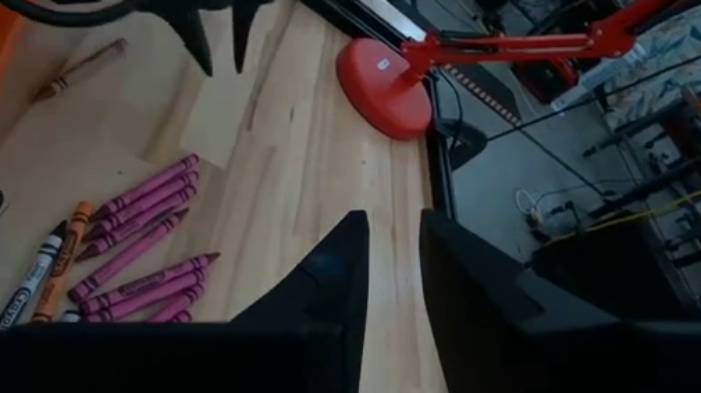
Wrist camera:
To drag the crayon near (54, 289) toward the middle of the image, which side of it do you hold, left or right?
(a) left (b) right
b
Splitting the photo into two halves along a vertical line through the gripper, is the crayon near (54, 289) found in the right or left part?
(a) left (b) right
a
